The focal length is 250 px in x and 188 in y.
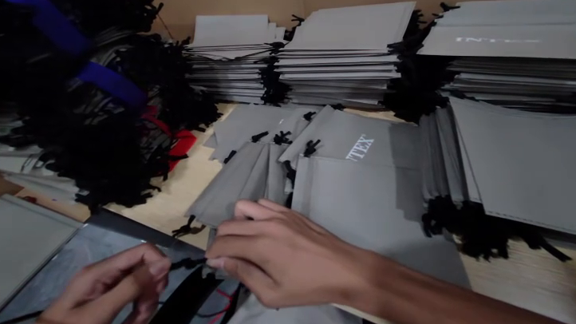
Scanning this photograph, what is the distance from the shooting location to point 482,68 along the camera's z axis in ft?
0.99

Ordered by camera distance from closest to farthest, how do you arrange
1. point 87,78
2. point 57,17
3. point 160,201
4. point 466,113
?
point 57,17 → point 87,78 → point 466,113 → point 160,201

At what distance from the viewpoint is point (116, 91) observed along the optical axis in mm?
279

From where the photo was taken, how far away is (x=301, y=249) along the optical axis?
0.824 feet

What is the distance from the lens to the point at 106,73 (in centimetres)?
26.0

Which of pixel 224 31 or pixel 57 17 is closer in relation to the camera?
pixel 57 17

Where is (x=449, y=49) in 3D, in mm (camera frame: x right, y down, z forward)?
(212, -193, 304)

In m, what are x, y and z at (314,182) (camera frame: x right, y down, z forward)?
(0.033, 0.030, 0.347)

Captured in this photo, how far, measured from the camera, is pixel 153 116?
356mm

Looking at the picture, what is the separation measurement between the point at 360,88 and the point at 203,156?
0.961 ft

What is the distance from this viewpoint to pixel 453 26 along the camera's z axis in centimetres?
34.6

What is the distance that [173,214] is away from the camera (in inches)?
14.43

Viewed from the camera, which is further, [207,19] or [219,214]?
[207,19]

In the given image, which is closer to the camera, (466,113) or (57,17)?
(57,17)

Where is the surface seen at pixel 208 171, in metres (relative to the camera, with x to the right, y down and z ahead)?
(-0.125, 0.017, 0.400)

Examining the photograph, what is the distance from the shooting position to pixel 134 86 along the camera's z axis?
0.30m

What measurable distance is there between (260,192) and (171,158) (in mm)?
182

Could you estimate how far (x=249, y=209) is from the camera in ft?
0.94

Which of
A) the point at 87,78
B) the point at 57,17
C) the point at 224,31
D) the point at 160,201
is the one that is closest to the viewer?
the point at 57,17

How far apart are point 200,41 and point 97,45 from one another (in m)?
0.31

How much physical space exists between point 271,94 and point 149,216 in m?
0.32

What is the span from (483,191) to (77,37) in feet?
1.43

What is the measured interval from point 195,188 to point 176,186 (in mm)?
30
